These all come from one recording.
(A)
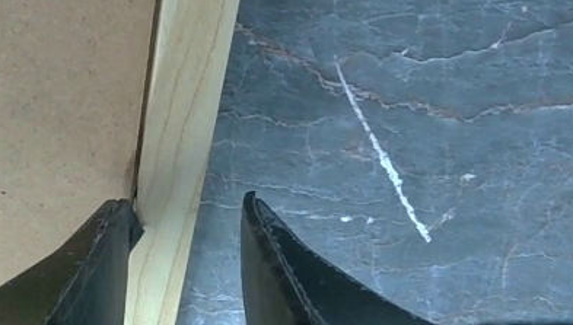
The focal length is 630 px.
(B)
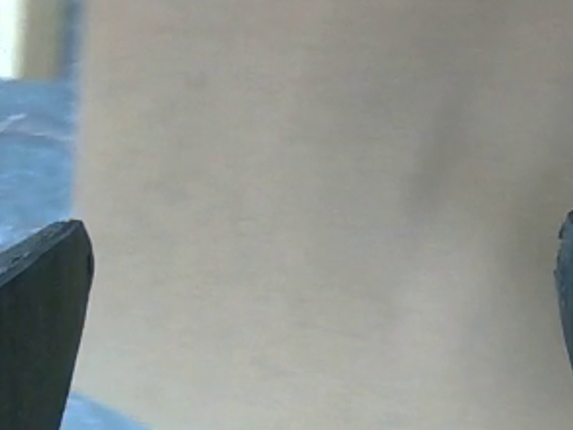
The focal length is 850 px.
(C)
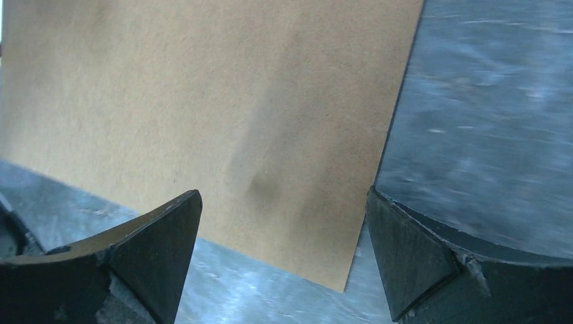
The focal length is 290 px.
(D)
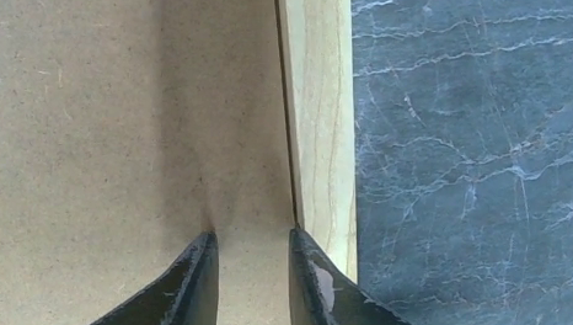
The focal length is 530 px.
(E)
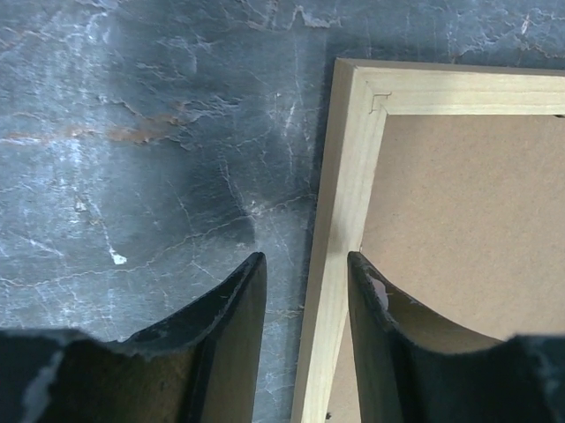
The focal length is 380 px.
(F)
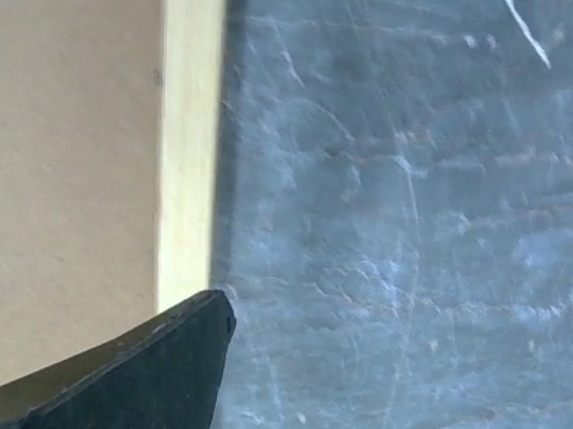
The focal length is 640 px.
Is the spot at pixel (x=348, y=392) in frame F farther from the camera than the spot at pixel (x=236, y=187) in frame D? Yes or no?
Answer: Yes
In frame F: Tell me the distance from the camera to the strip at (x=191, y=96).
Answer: 19.9 cm
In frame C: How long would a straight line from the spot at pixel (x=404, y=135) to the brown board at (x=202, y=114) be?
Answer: 12.3 cm
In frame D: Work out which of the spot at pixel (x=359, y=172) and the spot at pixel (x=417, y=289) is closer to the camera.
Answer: The spot at pixel (x=359, y=172)
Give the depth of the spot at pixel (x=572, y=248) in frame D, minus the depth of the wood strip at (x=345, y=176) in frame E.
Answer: 6.1 cm
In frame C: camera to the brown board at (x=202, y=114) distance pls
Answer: 19.1 cm
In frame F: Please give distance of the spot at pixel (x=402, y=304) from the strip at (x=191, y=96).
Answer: 10.2 cm
